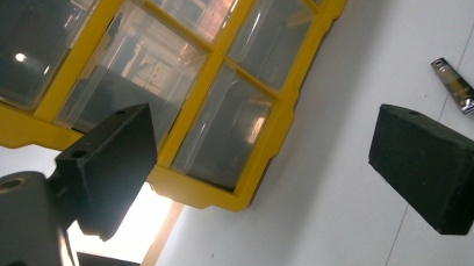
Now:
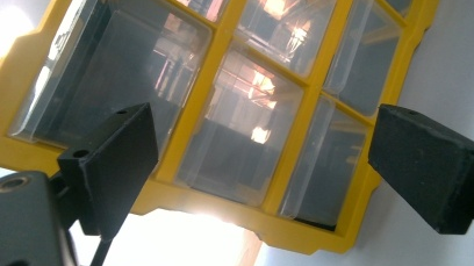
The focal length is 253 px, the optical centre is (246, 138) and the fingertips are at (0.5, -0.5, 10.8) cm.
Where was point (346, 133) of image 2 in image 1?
[249, 101]
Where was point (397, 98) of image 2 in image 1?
[304, 76]
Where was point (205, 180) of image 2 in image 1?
[86, 123]
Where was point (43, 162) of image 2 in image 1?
out of view
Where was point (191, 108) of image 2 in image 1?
[79, 50]
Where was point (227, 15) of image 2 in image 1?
out of view
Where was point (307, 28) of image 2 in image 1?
out of view
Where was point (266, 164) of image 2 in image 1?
[165, 120]
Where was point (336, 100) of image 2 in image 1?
[239, 68]
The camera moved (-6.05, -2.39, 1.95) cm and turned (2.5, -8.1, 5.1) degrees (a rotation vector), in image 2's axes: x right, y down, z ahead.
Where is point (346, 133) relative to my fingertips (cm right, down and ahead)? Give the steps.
In image 1: (249, 101)
Lens distortion: small
Without the rotation = (249, 101) rotated by (-2.5, 8.1, -5.1) degrees = (282, 110)
Disparity in x = 282 - 346 = -64 px
Pixels from centre = 282 - 246 = 36 px
Depth = (focal length * move right - pixels from centre * move ahead) / disparity = (253 * (-6.05) - 36 * 1.95) / (-64) = (-1530.65 - 70.2) / (-64) = -1600.85 / (-64) = 25.0 cm
Right of the camera = (x - centre x) * depth / focal length = (346 - 246) * 25.0 / 253 = 9.9 cm
Down from the camera = (y - centre y) * depth / focal length = (133 - 138) * 25.0 / 253 = -0.5 cm
Offset = (right, down, depth) - fingertips = (9.9, -0.5, 25.0) - (0.5, -0.5, 10.8) = (9.4, 0.0, 14.2) cm
If I closed now, would that point be between the fingertips? no
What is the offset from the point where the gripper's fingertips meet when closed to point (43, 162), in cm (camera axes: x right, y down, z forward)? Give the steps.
In image 1: out of view, so can't triangulate
Estimated depth ≈ 14.2 cm
Right of the camera = (x - centre x) * depth / focal length = (43 - 246) * 14.2 / 253 = -11.4 cm
Down from the camera = (y - centre y) * depth / focal length = (162 - 138) * 14.2 / 253 = 1.3 cm
Offset = (right, down, depth) - fingertips = (-11.4, 1.3, 14.2) - (0.5, -0.5, 10.8) = (-11.9, 1.8, 3.4) cm
If I closed now, would that point be between the fingertips? no
